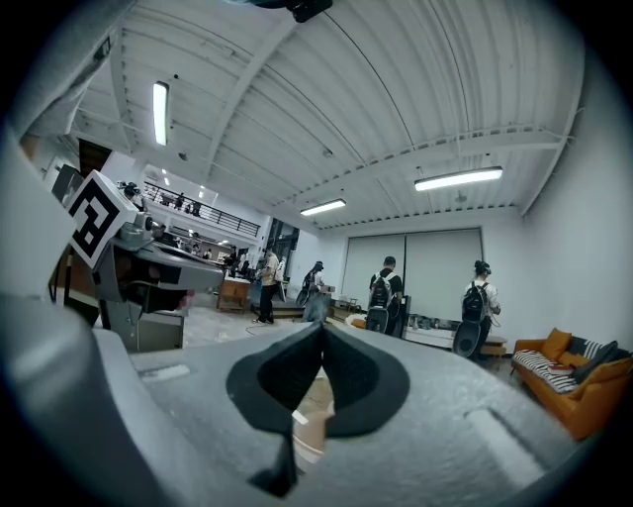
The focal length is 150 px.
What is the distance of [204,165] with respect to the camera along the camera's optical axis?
242.1 cm

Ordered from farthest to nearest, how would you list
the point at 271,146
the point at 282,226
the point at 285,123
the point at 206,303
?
1. the point at 282,226
2. the point at 206,303
3. the point at 271,146
4. the point at 285,123

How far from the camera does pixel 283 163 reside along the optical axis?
240.7 centimetres

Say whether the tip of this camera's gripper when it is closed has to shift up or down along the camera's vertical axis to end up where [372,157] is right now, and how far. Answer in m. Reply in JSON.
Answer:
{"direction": "up", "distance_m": 1.444}

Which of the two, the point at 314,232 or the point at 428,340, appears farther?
the point at 314,232

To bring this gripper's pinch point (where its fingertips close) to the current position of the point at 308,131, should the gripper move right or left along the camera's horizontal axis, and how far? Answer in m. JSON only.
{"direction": "left", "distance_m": 0.149}

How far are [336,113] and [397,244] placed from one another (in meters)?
3.386

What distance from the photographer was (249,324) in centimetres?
274.0

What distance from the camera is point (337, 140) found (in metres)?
1.776

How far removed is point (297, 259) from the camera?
243.59 inches

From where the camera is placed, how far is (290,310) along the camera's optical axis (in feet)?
13.445

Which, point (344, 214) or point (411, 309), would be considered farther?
point (344, 214)

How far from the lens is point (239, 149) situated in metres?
2.087

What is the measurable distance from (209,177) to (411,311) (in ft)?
18.950

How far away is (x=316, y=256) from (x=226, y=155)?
13.678 ft

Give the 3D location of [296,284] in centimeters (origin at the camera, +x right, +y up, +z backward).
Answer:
(-93.5, -137.5, -580.3)

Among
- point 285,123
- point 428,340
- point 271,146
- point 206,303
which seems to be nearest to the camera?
point 285,123

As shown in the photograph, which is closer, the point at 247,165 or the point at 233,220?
the point at 247,165

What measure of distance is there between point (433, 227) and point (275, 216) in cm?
427.7

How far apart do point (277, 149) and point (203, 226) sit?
798.7 cm

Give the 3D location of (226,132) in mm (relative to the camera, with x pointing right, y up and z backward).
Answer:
(-1431, 1824, -1715)

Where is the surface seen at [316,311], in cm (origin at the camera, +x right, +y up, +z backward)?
(-7.3, -169.5, -394.1)

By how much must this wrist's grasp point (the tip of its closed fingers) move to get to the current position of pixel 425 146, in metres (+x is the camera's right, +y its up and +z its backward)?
(1.419, 1.440, -1.379)

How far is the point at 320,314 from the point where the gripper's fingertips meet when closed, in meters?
4.227

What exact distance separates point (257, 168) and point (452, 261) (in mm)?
4645

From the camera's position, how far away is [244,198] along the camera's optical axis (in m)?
3.604

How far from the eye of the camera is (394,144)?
5.332ft
